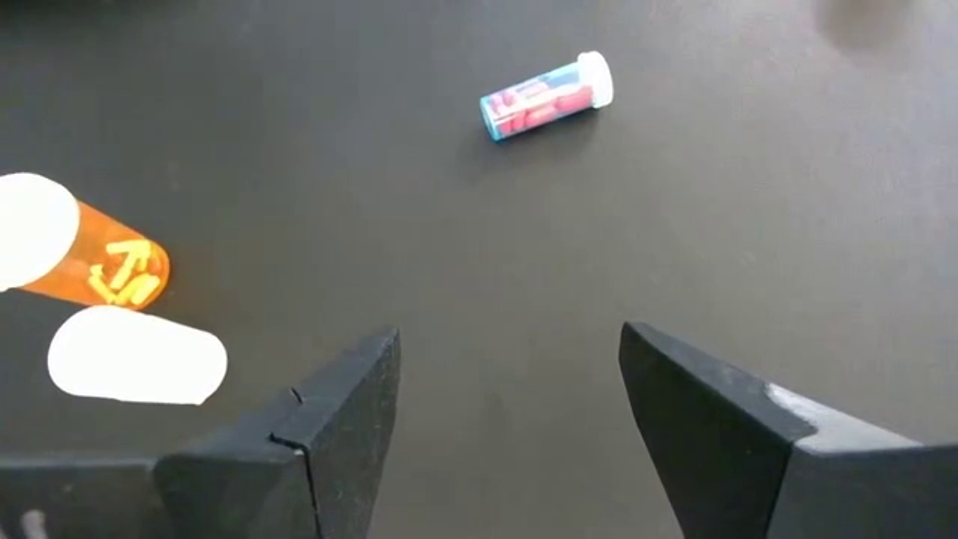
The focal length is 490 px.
If the orange bottle at (83, 253) and the pink bottle at (547, 93) got mixed up and traded places, where would the orange bottle at (83, 253) sit relative to the pink bottle at (547, 93) afterward, left or right?
A) right
B) left
A)

Assuming the lens faces north, is the pink bottle at (547, 93) east or west of the orange bottle at (83, 253)?
A) west
B) east
B)

Taking image rows numbered from the bottom, is the row of the pink bottle at (547, 93) minus the row of the orange bottle at (83, 253) positive or negative?
A) negative
B) positive
B)

